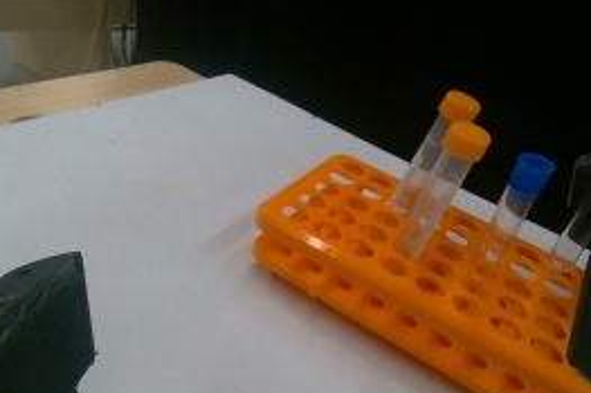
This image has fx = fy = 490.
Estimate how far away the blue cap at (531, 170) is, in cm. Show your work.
Real size ≈ 2.1 cm
Opposite edges: (520, 194), (539, 156)
Apparent size = √((539 − 520)² + (194 − 156)²) = 42 px
Distance from the camera = focal length × real size / apparent size = 490 × 2.1 / 42 = 24.5 cm
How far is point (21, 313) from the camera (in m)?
0.069
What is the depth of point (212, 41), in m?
1.415
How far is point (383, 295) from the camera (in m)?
0.273
